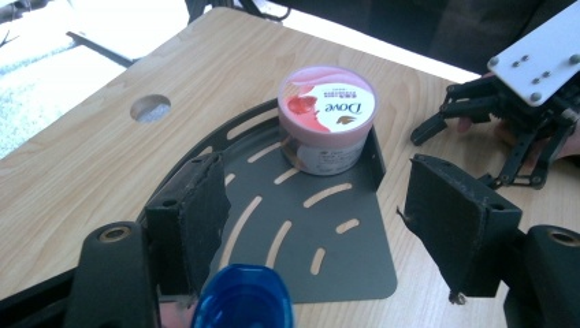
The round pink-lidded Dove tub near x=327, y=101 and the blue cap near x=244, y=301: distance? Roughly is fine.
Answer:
Around 216 mm.
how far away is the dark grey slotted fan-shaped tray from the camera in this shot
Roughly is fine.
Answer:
It's roughly 278 mm from the lens.
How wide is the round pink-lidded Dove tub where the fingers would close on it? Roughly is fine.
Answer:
About 85 mm.
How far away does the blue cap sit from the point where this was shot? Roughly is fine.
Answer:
That's 99 mm.
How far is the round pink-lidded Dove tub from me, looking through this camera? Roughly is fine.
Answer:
281 mm from the camera.
